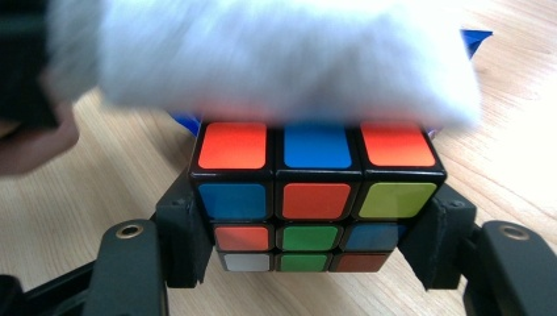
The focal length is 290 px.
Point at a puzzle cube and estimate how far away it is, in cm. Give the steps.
Pixel: (315, 198)
Edge pixels: (197, 196), (430, 196)
Apparent span = 430 - 197 = 233 px
Actual span ≈ 5.7 cm
Distance = focal length · actual span / apparent span = 290 · 5.7 / 233 = 7.1 cm
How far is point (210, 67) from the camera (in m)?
0.078
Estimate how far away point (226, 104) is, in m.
0.072
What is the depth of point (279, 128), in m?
0.074
